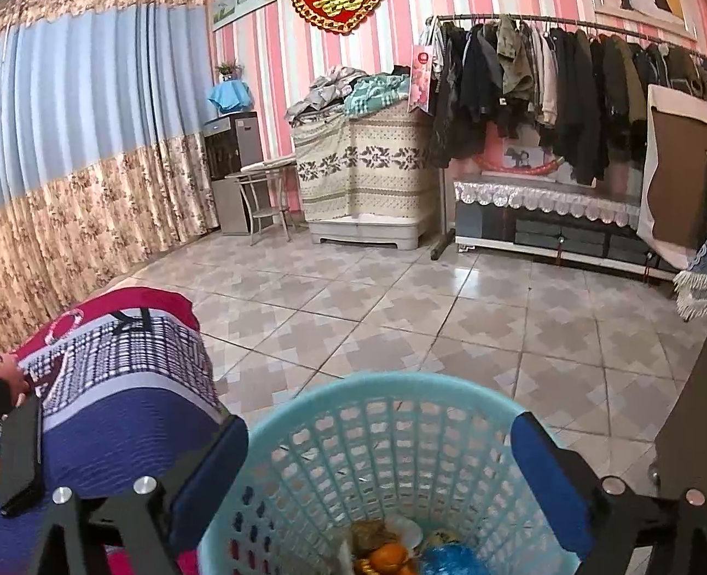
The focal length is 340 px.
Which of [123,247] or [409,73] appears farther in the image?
[123,247]

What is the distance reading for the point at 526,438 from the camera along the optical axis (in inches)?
3.49

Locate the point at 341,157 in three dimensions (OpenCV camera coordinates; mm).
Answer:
(-74, -731, 1811)

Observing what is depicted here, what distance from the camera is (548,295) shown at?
4.244 ft

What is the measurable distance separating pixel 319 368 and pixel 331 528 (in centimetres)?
77.5

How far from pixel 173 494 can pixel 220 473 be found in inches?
0.80

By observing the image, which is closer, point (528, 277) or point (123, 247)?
point (528, 277)

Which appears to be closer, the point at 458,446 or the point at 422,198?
the point at 458,446

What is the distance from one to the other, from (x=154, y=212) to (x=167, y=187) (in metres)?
0.234

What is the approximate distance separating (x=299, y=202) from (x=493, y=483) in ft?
8.278

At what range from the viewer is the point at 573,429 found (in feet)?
2.250

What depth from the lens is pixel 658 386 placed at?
709 mm

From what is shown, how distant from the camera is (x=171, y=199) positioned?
8.170ft

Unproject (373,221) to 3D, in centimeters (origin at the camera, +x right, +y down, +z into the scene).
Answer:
(11.0, -37.5, 189.2)

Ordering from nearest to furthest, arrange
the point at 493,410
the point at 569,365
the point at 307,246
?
the point at 493,410 < the point at 569,365 < the point at 307,246

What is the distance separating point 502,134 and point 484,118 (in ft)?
0.431

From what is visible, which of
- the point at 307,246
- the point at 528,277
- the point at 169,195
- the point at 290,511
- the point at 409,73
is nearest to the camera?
the point at 290,511

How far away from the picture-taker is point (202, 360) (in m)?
0.444

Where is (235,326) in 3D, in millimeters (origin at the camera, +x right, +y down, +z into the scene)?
(-508, 157, 1376)

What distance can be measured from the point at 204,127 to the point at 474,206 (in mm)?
2275

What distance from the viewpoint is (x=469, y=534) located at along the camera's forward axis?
10.67 inches

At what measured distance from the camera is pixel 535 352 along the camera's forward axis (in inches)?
38.72

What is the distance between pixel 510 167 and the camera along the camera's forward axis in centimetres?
176.5
